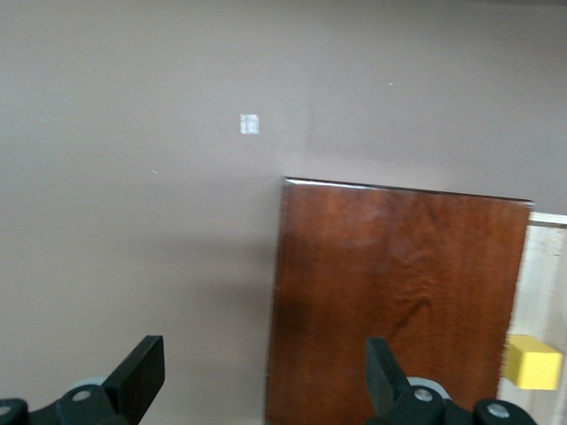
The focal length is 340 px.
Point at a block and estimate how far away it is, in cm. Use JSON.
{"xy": [532, 364], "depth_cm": 42.3}
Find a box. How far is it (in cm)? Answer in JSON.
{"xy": [390, 300], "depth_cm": 35.8}
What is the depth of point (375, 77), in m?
0.534
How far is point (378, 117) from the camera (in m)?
0.542
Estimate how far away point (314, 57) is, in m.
0.527
